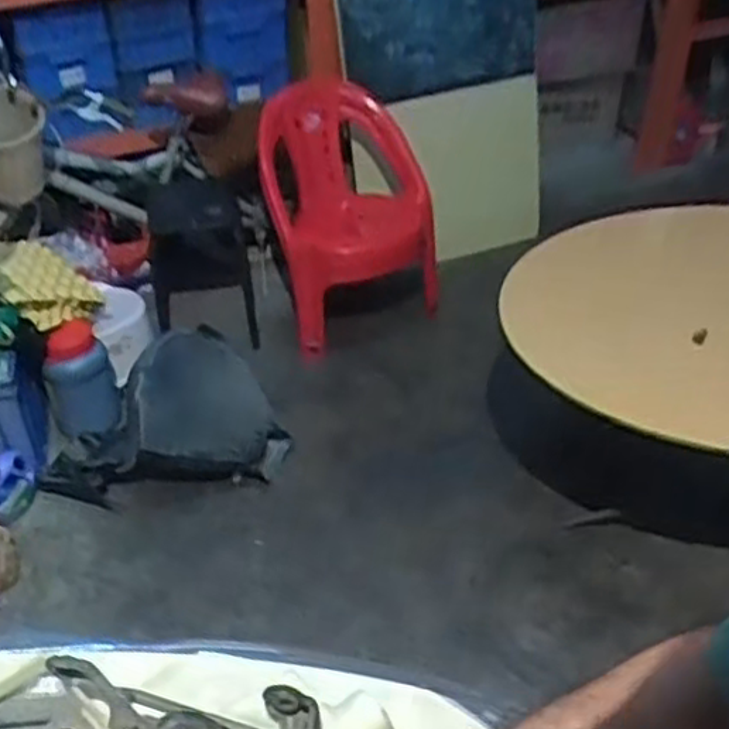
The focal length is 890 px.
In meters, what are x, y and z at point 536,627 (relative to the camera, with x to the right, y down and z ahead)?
(0.353, 0.545, 1.816)

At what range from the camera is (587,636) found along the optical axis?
71.94 inches

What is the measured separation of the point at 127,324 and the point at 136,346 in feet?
0.27

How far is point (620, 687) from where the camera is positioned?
0.32m

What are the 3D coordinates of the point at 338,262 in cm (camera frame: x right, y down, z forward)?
(-9.2, -32.0, 294.9)

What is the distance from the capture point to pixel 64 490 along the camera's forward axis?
7.675 ft

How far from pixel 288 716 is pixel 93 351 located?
2.38 meters

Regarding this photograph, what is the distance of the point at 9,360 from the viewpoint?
2231 millimetres

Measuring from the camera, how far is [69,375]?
2495mm

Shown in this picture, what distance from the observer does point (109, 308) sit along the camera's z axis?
2787 millimetres

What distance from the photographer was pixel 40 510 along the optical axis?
2295mm

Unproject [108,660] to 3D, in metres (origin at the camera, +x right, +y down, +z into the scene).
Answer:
(-0.135, 0.155, 0.441)

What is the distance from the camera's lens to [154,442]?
2253 mm

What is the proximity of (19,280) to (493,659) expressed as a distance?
5.444 ft

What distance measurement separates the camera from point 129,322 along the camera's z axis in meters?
2.85
